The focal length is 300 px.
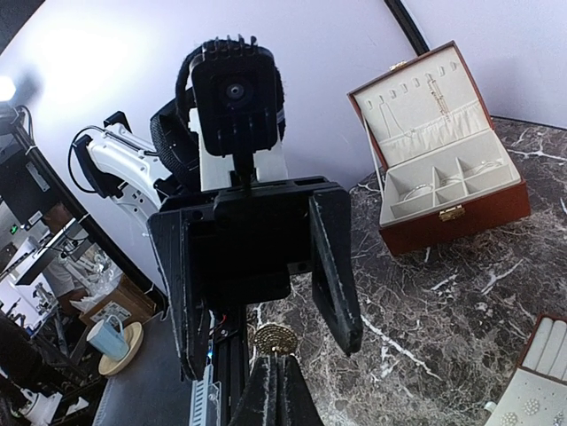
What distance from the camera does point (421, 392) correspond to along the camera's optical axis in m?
0.256

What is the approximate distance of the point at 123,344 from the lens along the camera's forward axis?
71.9 cm

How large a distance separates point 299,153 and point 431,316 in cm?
52.6

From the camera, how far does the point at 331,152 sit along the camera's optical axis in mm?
762

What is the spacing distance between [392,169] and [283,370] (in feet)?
1.736

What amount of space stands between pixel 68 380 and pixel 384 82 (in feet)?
10.663

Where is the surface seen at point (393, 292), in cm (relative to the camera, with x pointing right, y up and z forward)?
(16.8, -11.1, 39.9)

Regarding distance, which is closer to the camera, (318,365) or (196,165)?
(196,165)

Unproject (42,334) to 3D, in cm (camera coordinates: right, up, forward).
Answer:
(-267.8, -137.9, 258.7)

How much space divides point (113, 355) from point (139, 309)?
0.167m

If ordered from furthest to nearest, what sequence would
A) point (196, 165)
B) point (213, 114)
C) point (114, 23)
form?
1. point (114, 23)
2. point (196, 165)
3. point (213, 114)

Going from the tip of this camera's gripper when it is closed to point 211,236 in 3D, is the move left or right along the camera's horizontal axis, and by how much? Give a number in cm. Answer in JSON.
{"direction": "left", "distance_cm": 3.5}

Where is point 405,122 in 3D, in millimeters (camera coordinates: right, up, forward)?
(244, 172, 519)

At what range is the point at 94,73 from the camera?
0.613 m

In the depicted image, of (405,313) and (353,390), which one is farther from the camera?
(405,313)

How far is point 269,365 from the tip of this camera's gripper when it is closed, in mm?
12

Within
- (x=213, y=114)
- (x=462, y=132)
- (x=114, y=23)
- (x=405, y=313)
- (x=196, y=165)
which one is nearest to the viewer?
(x=213, y=114)

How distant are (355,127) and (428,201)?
35.5 centimetres

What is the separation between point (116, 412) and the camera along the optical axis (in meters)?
0.531

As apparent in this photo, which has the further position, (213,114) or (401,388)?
(401,388)

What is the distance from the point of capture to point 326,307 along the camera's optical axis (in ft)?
0.434

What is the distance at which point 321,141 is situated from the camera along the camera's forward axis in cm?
74.9

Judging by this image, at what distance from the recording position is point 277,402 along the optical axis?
0.234 feet

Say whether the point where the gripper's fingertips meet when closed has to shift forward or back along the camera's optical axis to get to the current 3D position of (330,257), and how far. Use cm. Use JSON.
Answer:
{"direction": "forward", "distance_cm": 2.8}

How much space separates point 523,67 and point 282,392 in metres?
0.670

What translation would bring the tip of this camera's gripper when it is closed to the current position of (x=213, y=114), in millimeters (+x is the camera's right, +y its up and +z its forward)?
(-29, 97, 39)

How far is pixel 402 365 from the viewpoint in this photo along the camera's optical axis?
299 millimetres
